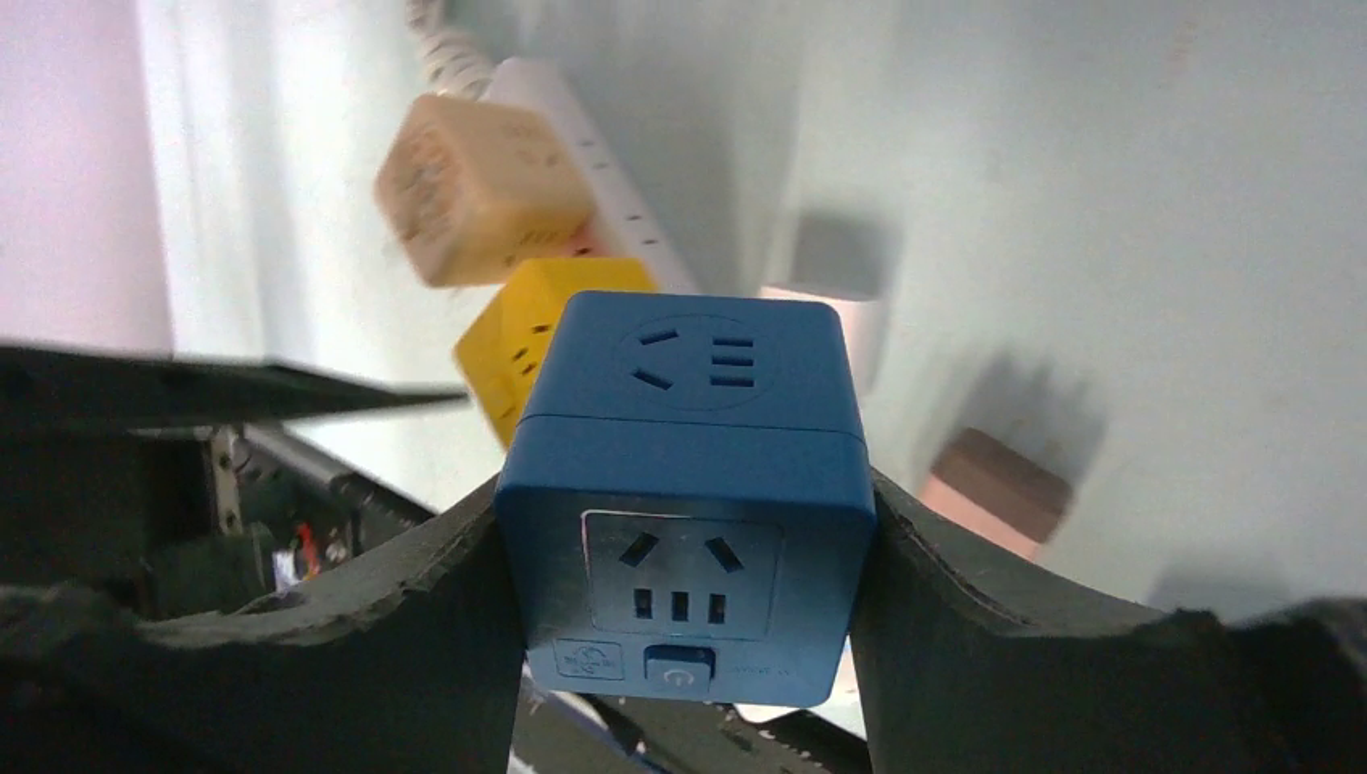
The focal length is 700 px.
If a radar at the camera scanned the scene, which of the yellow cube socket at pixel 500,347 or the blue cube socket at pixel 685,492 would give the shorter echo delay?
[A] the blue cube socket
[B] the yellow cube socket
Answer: A
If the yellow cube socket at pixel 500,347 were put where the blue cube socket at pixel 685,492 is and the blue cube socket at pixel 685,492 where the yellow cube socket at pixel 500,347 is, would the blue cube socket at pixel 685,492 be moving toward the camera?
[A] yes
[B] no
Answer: B
